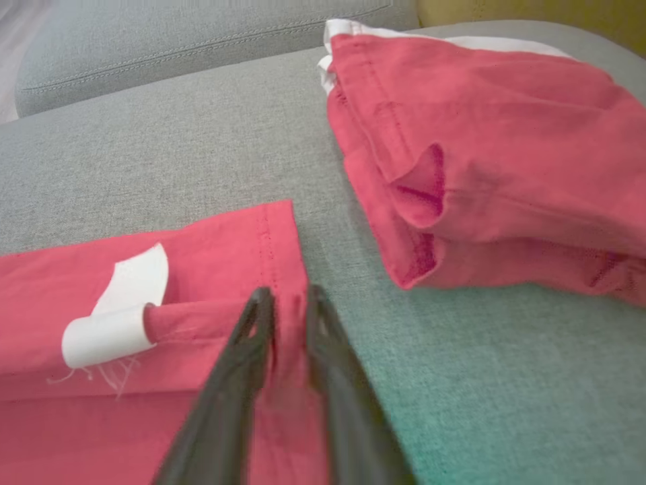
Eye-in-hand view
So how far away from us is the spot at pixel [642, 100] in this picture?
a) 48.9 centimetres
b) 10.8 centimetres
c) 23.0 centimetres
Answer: c)
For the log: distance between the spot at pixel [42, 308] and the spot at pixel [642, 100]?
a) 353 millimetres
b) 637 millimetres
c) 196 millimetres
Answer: a)
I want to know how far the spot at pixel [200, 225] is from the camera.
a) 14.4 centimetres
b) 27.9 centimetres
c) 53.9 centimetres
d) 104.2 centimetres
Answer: a)
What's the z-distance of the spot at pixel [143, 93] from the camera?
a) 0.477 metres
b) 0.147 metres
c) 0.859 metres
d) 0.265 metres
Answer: d)
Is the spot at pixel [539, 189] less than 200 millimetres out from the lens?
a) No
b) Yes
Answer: b)
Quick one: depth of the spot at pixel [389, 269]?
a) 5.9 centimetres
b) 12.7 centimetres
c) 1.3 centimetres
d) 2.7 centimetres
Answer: b)
